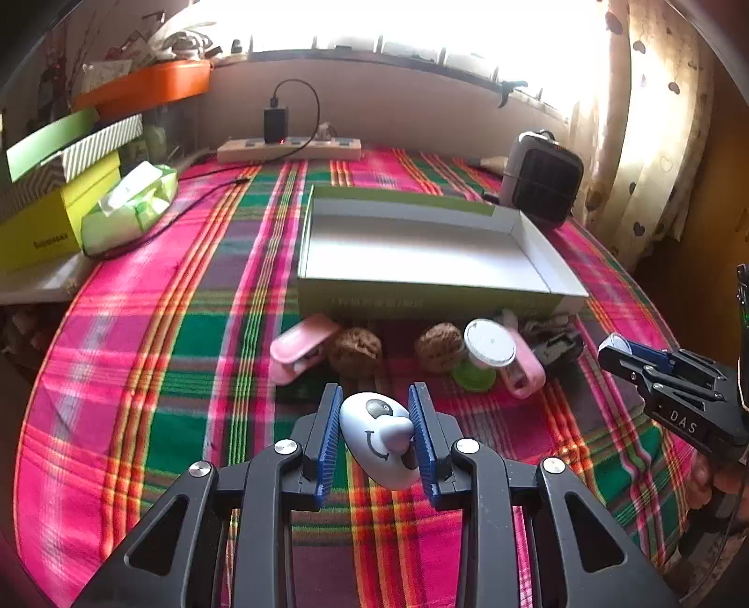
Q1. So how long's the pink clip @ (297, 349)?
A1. Approx. 4.7 cm.

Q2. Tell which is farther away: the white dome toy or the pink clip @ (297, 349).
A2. The pink clip.

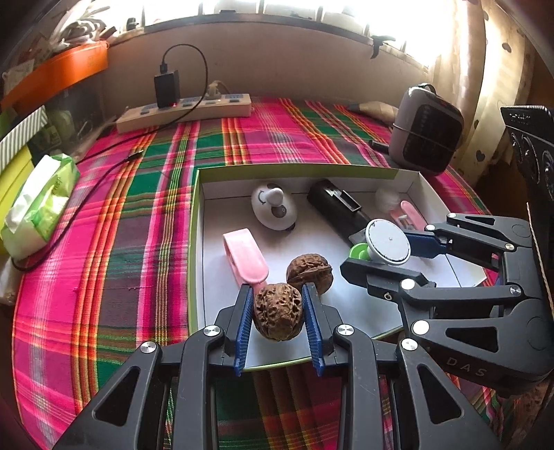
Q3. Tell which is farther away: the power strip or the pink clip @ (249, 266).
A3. The power strip.

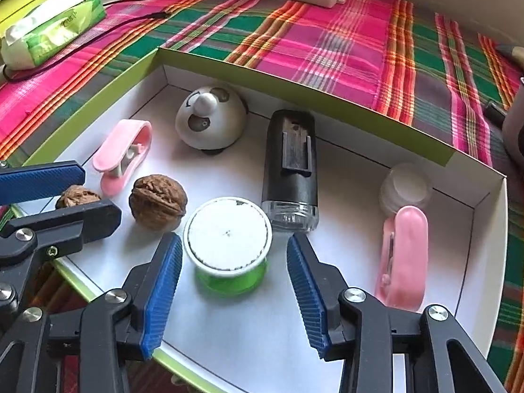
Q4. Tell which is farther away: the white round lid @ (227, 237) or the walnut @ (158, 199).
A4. The walnut.

